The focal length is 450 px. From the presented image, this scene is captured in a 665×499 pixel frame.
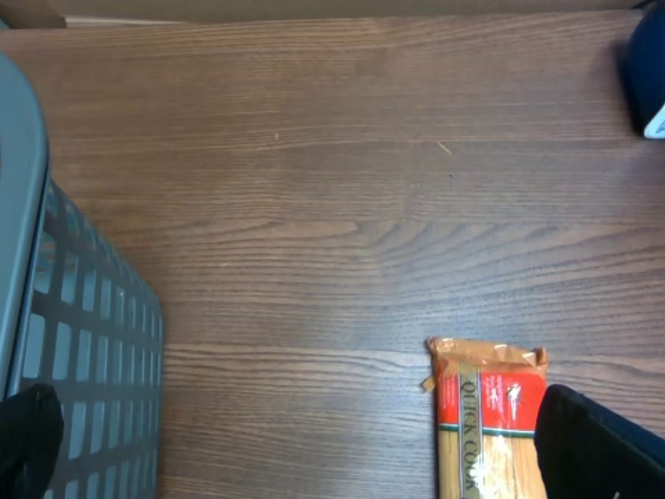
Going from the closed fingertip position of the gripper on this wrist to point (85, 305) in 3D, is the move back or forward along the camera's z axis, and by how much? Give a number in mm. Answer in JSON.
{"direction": "forward", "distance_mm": 141}

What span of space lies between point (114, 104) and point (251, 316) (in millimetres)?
297

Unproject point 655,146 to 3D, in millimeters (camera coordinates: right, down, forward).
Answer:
(315, -101, 467)

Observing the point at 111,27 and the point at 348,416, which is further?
the point at 111,27

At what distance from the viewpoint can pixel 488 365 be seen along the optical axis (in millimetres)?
375

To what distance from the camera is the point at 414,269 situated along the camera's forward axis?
431mm

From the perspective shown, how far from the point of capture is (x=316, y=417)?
390 millimetres

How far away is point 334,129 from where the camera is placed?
1.569 ft

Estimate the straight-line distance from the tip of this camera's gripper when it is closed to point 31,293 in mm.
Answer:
114

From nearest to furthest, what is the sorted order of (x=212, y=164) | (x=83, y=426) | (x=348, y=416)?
(x=83, y=426) < (x=348, y=416) < (x=212, y=164)

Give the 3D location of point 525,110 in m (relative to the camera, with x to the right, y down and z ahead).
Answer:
(0.198, -0.144, 0.482)

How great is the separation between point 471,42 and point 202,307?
0.41m

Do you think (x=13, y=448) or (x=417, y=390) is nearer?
(x=13, y=448)

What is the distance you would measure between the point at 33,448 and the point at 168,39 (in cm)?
55.5

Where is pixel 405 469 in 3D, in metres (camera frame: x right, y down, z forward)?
(0.059, 0.183, 0.378)

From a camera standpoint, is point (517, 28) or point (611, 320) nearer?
point (611, 320)

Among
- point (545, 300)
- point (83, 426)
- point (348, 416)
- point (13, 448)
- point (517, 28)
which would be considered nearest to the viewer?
point (13, 448)

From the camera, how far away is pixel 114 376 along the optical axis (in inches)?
10.78

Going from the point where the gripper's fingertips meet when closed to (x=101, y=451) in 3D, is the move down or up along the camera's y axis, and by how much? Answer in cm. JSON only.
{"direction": "down", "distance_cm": 8.4}

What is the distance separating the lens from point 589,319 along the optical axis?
0.41 metres

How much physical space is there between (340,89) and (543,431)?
0.46 metres

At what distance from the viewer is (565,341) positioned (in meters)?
0.41

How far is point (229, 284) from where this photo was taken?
0.43 metres

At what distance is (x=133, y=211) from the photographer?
0.45m

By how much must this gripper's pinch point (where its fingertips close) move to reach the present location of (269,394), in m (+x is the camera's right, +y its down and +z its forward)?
(-0.047, 0.095, 0.302)

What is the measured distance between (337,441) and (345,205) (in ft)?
0.71

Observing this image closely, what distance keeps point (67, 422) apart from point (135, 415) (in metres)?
0.27
